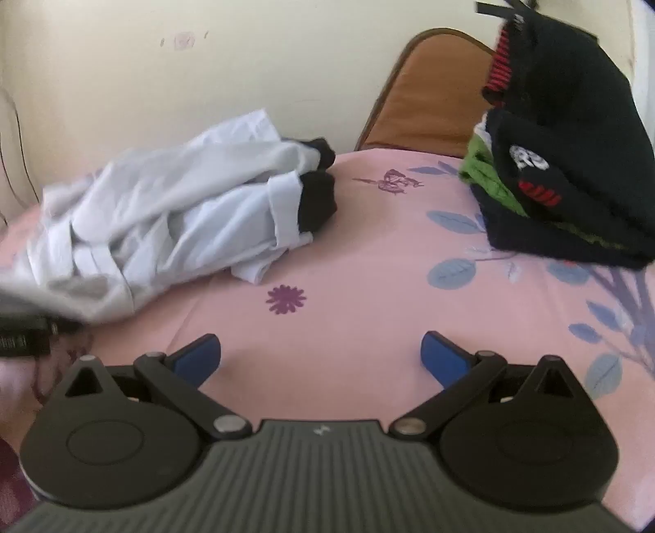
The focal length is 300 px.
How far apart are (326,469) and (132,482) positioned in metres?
0.037

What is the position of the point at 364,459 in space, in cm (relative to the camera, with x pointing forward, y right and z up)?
(5.0, 0.8, -3.6)

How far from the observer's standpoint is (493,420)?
57 mm

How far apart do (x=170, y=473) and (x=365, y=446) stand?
0.038 metres

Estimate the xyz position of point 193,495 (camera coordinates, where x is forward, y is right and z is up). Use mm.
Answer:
(39, -22, -39)

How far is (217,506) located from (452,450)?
46mm

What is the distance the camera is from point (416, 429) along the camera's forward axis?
0.057 m

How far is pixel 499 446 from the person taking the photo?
4.9cm

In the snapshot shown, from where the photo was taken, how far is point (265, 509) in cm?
3.9

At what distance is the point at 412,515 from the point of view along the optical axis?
0.037 m

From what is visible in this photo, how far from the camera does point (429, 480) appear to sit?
0.044 meters

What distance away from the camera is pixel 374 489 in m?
0.043

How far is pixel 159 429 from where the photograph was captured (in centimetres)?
5.3

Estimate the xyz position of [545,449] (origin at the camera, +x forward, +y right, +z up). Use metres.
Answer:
(0.044, 0.047, -0.038)

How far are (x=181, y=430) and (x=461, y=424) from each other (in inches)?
2.41

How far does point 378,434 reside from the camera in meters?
0.057
